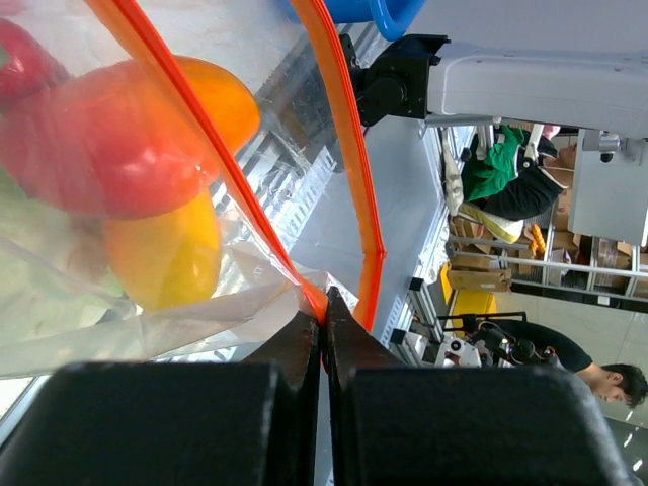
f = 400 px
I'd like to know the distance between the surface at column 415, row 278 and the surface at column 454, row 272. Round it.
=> 3.6 metres.
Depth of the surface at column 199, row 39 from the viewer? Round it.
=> 0.3 metres.
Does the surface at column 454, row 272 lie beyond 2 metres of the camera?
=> Yes.
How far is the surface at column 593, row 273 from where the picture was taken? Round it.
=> 3.9 metres.
